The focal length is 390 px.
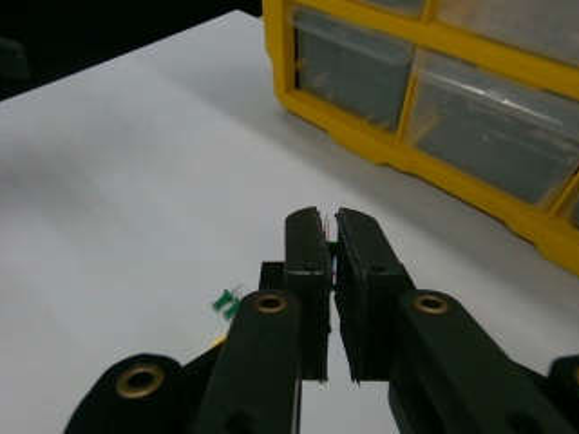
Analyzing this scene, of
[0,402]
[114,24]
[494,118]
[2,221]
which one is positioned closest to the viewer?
[0,402]

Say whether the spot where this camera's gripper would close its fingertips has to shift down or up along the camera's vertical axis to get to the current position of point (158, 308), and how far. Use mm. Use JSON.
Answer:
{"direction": "down", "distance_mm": 53}

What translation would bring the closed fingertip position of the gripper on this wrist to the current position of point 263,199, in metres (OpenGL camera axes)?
(-0.031, 0.020, -0.205)

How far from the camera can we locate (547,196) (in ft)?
0.84

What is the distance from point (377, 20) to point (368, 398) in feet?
0.79

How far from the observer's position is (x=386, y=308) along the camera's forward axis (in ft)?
0.25

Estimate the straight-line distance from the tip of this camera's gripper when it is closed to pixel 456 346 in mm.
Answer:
57

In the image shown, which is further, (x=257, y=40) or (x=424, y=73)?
(x=257, y=40)

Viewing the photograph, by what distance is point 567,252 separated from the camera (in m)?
0.25

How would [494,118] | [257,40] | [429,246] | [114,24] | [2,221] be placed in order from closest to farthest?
[494,118]
[429,246]
[2,221]
[257,40]
[114,24]

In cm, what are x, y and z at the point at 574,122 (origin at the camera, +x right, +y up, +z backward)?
(15.5, 5.2, -21.0)

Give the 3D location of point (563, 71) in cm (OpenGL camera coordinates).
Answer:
(14.7, 7.8, -20.7)

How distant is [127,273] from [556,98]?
287 millimetres

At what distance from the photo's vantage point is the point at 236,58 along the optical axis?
18.77 inches

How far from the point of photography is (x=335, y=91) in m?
0.34

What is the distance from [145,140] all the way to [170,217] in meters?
0.11

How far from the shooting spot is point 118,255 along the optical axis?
28.5 cm

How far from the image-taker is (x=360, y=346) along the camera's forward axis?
0.253 feet

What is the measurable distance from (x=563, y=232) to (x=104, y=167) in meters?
0.36

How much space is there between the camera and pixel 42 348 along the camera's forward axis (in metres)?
0.24

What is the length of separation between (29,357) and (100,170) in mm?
168

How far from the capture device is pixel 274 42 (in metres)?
0.34

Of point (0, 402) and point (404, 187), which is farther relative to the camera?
point (404, 187)

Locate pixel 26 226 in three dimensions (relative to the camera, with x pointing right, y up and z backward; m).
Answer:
(-0.205, -0.008, -0.306)

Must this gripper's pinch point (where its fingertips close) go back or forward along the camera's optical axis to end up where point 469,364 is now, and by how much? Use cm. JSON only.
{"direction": "back", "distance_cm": 5.8}

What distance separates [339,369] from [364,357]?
0.16 metres

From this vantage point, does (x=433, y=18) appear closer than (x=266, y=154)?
Yes
